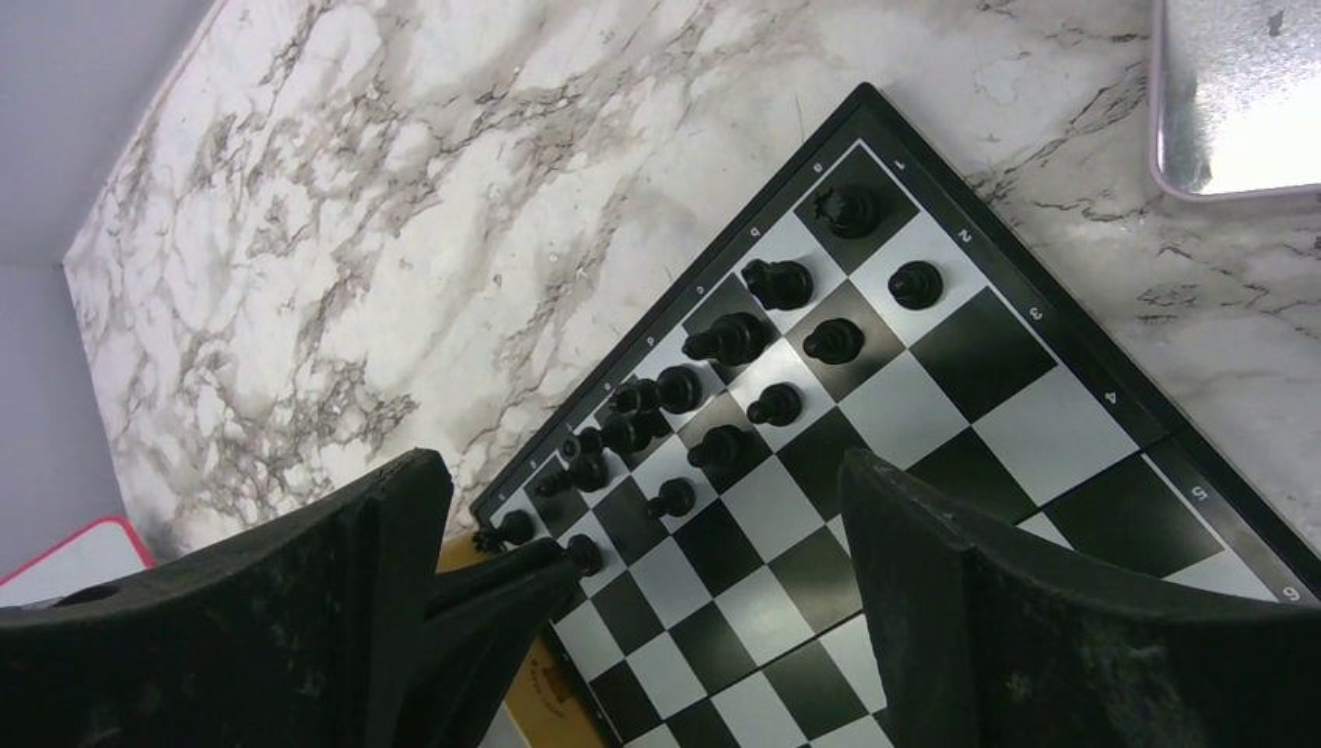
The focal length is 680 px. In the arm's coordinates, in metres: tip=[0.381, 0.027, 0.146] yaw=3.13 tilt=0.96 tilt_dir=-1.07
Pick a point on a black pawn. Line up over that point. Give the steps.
Black pawn: at (832, 343)
Spot straight below the gripper: (833, 409)
Error right in the image ≈ 0.003 m
Error up in the image ≈ 0.024 m
Image right, in the arm's axes = (cos(yaw), sin(yaw)) = (cos(3.13), sin(3.13)) = (-1.000, 0.012)
Image up, in the arm's axes = (-sin(yaw), cos(yaw)) = (-0.012, -1.000)
Move = error right × image right + error up × image up = 0.003 × (-1.000, 0.012) + 0.024 × (-0.012, -1.000) = (-0.003, -0.024) m
Goal = tip + move = (0.381, 0.027) + (-0.003, -0.024) = (0.378, 0.003) m
Distance to move = √((-0.003)² + (-0.024)²) = 0.024 m
Lined up to begin with (within 0.02 m)? 0.024 ≥ 0.02, so no
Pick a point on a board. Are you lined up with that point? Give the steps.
Board: at (988, 390)
Spot straight below the gripper: (833, 409)
Error right in the image ≈ 0.051 m
Error up in the image ≈ 0.009 m
Image right, in the arm's axes = (cos(yaw), sin(yaw)) = (cos(3.13), sin(3.13)) = (-1.000, 0.012)
Image up, in the arm's axes = (-sin(yaw), cos(yaw)) = (-0.012, -1.000)
Move = error right × image right + error up × image up = 0.051 × (-1.000, 0.012) + 0.009 × (-0.012, -1.000) = (-0.051, -0.008) m
Goal = tip + move = (0.381, 0.027) + (-0.051, -0.008) = (0.330, 0.019) m
Distance to move = √((-0.051)² + (-0.008)²) = 0.052 m
Lined up (within 0.02 m)? 0.052 ≥ 0.02, so no
